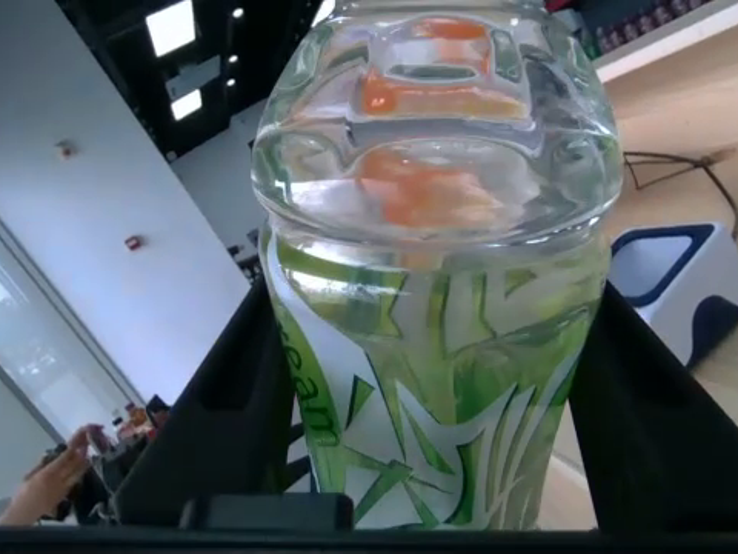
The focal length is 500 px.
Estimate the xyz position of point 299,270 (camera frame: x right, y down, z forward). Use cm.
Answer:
(-1.1, -0.1, 8.3)

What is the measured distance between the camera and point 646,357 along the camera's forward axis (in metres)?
0.09

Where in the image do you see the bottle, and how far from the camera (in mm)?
(437, 308), 77 mm

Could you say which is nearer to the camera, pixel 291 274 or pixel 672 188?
pixel 291 274

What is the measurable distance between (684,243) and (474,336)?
346mm

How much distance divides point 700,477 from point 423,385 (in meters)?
0.04

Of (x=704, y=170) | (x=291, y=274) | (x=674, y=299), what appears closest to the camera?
(x=291, y=274)

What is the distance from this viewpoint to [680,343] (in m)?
0.33

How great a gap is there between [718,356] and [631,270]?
0.269ft

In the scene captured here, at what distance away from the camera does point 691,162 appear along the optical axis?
66.8 centimetres

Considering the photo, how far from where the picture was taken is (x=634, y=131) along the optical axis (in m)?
0.78

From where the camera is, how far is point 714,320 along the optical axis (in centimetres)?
33.9

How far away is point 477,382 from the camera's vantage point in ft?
0.27

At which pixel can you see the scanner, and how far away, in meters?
(684, 270), 0.330 meters

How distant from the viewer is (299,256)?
0.271 feet

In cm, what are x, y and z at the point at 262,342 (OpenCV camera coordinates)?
(-2.1, 1.3, 9.9)

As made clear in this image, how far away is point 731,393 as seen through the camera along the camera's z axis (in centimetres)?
30.2

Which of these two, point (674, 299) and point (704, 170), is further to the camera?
point (704, 170)
